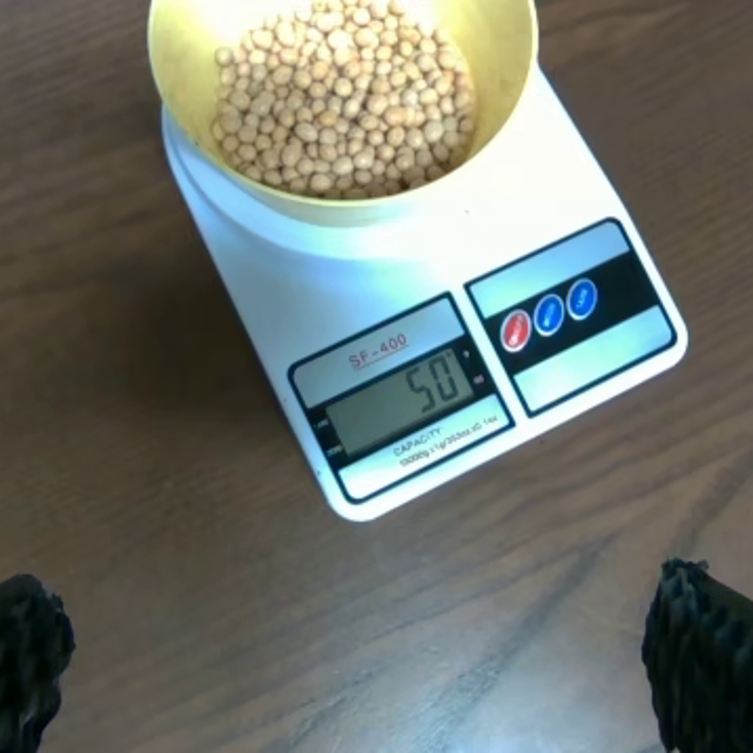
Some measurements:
fingertip offset to the pale yellow-green bowl at x=179, y=59 (millimeters; count right and up and forward as positive) = (-58, 67, 169)
lateral correction for the display at x=423, y=388 = right
sideways move to the white scale at x=442, y=343 (millimeters; use signs: + is right) = 30
the display at x=423, y=388 axial distance ahead of gripper (millimeters) = 151
fingertip approach offset of the white scale at x=442, y=343 (millimeters) = 161
